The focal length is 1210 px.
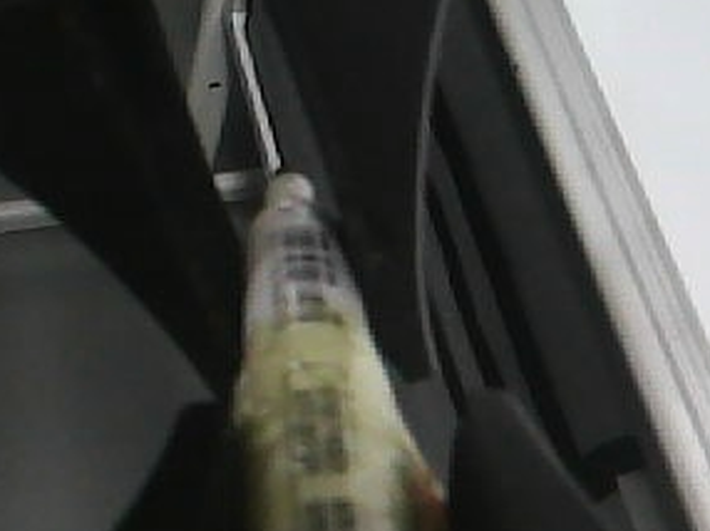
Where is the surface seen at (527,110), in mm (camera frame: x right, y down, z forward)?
(50, -45, 348)

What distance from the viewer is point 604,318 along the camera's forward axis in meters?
0.326

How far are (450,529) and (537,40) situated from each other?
27.3cm

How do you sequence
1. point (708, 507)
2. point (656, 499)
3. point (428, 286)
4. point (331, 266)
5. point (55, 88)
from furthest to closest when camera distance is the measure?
point (428, 286), point (656, 499), point (708, 507), point (331, 266), point (55, 88)

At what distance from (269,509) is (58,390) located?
3.597ft

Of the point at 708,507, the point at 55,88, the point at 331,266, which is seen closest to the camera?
the point at 55,88

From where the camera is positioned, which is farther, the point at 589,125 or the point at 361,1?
the point at 589,125

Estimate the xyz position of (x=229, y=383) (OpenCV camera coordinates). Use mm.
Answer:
(-14, 13, 140)

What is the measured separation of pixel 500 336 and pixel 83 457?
28.53 inches

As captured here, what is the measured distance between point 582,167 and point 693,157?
3.0 centimetres

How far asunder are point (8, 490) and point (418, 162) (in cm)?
104.7

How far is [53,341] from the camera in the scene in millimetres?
1170

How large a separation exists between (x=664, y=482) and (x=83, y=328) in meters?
0.932

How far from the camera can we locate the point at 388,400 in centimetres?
11.4

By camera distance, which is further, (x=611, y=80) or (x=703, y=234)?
(x=611, y=80)

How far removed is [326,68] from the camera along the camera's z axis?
0.380 ft

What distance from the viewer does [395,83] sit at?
0.390 feet

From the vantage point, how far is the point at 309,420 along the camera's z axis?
106 millimetres

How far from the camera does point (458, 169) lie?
0.505m

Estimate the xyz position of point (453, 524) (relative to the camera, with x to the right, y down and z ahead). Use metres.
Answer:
(0.007, 0.019, 0.092)

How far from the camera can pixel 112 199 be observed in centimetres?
12.1

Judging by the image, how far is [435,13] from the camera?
0.374 feet

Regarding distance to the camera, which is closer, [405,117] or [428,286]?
[405,117]
